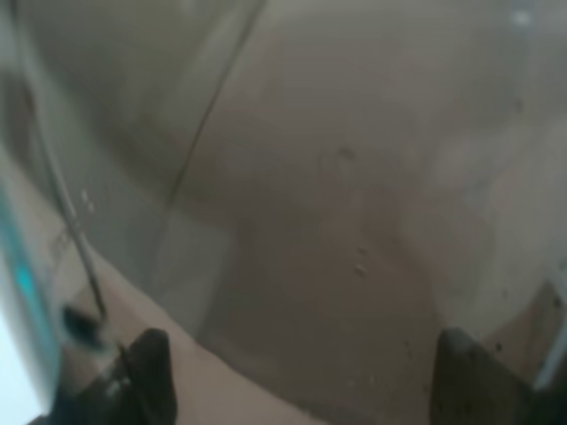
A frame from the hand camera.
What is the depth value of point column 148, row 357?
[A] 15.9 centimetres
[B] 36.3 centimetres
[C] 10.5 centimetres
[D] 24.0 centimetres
C

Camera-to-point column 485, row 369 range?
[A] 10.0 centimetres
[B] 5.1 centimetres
A

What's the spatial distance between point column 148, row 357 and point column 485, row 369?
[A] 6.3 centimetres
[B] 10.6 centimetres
A

